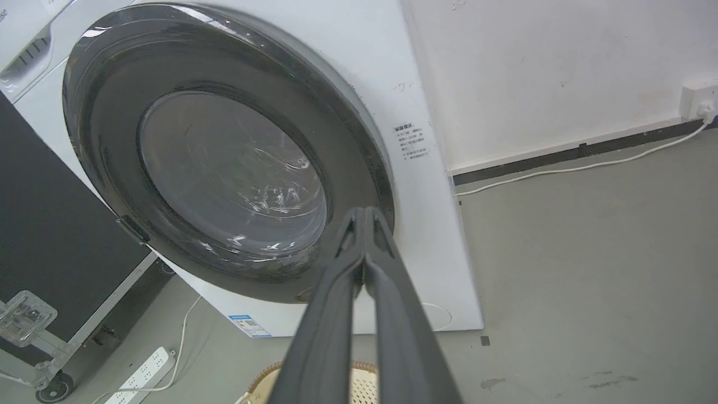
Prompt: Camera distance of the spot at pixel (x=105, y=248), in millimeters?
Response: 1010

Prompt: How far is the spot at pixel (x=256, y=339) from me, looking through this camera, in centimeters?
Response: 78.7

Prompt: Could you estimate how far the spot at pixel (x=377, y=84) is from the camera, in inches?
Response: 11.5

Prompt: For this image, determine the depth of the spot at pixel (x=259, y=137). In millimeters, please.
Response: 413

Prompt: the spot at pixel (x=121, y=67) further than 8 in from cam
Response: Yes.

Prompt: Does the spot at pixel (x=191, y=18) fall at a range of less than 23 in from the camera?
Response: Yes.

